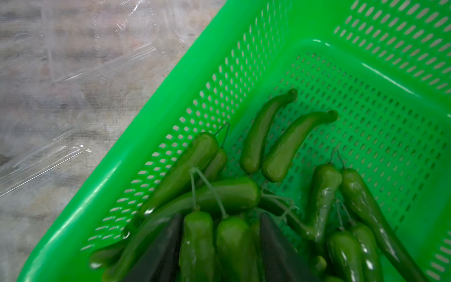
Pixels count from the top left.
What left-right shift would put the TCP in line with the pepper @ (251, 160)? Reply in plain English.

In the left-right direction, the pepper @ (251, 160) is displaced from the claw by 2.8 cm right.

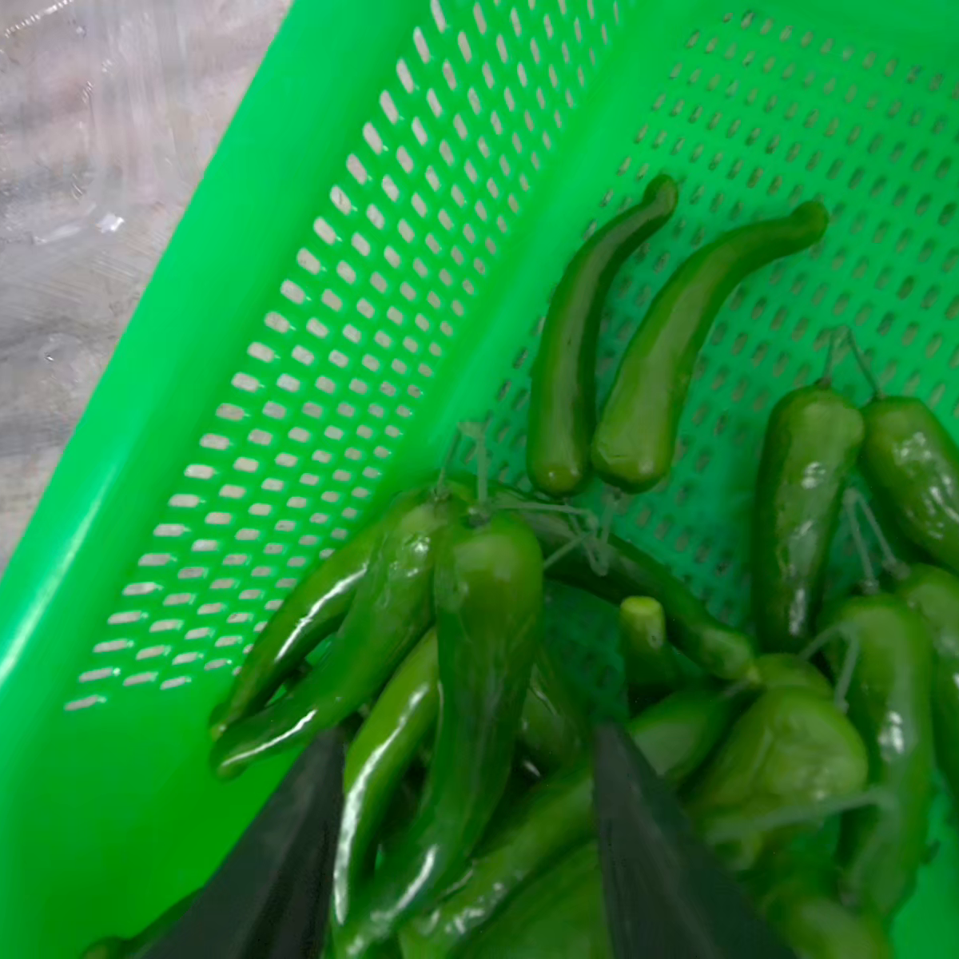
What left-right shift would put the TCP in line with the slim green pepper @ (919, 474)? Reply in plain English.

In the left-right direction, the slim green pepper @ (919, 474) is displaced from the claw by 11.1 cm right.

